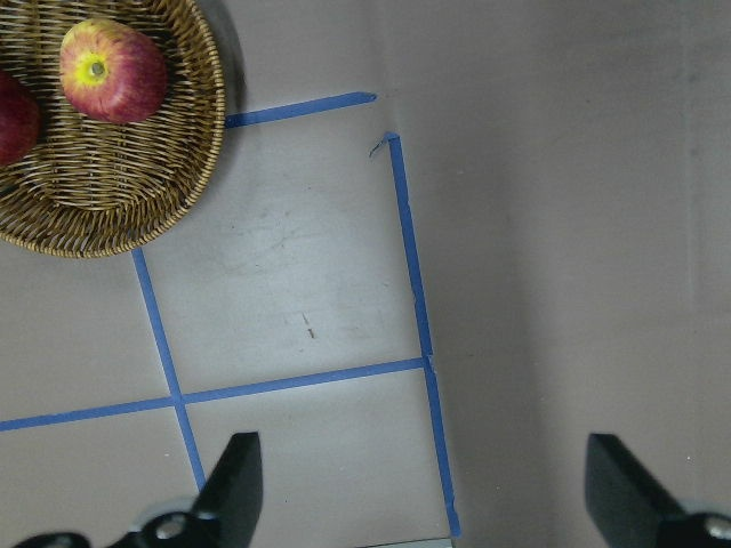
Operator: Which has the larger depth value, the spot at (618,289) or the spot at (112,94)?
Robot: The spot at (618,289)
Operator: Distance between the spot at (618,289) and the spot at (260,37) please
Use cm.
Robot: 36.7cm
Operator: What's the distance from my viewpoint to the spot at (382,96), in cm?
Robot: 42.8cm
Operator: The spot at (363,255) is how far from the camera, in cm?
Robot: 45.9cm
Operator: Looking at this photo, what's the depth of the spot at (295,142), in cm?
Robot: 43.8cm
Operator: Compute the depth of the spot at (364,102) in camera coordinates. Use cm.
Robot: 42.9cm
Operator: Based on this photo, what's the distance between the spot at (382,96) and the spot at (295,142), in cm?
Robot: 8.0cm
Operator: What's the distance between the spot at (112,94) and the spot at (364,102), in cm?
Robot: 18.6cm
